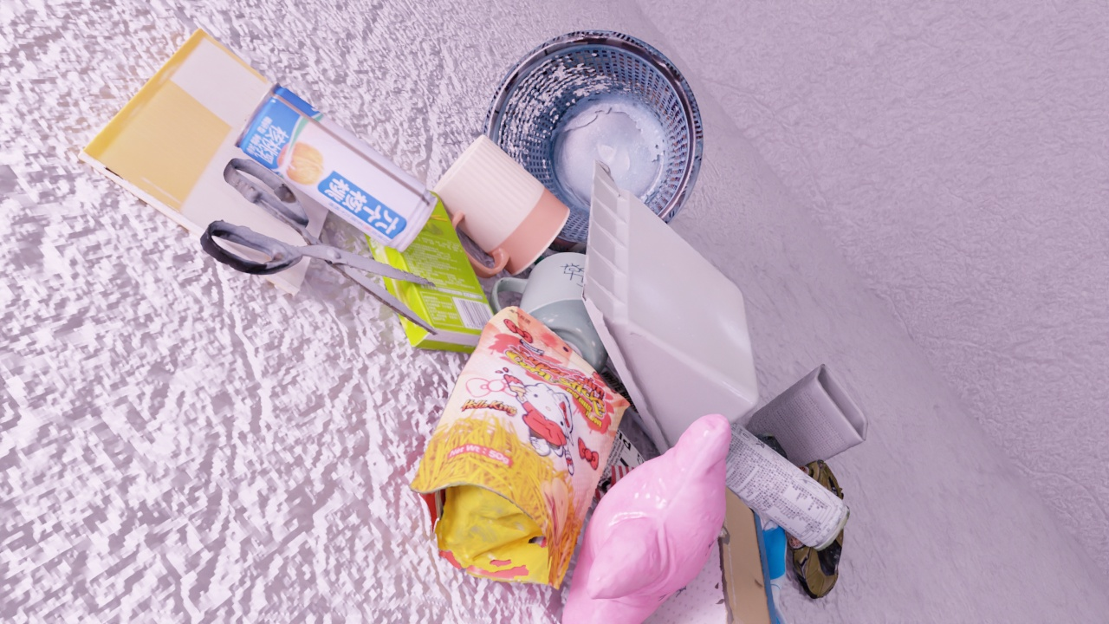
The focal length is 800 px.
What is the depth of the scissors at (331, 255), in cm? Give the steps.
Edge pixels: (214, 220), (438, 331)
Actual size across the view ≈ 16.6 cm
Size in pixels = √((438 - 214)² + (331 - 220)²) = 250 px
Distance = focal length × actual size / size in pixels = 800 × 16.6 / 250 = 53.1 cm
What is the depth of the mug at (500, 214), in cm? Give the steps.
Edge pixels: (446, 171), (540, 256)
Actual size across the view ≈ 11.6 cm
Size in pixels = √((540 - 446)² + (256 - 171)²) = 127 px
Distance = focal length × actual size / size in pixels = 800 × 11.6 / 127 = 73.1 cm
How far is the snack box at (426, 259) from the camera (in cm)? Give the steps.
Edge pixels: (438, 200), (469, 352)
Actual size across the view ≈ 12.4 cm
Size in pixels = √((469 - 438)² + (352 - 200)²) = 155 px
Distance = focal length × actual size / size in pixels = 800 × 12.4 / 155 = 64.0 cm
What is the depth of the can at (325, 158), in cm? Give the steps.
Edge pixels: (254, 112), (423, 227)
Actual size across the view ≈ 14.4 cm
Size in pixels = √((423 - 254)² + (227 - 112)²) = 204 px
Distance = focal length × actual size / size in pixels = 800 × 14.4 / 204 = 56.5 cm
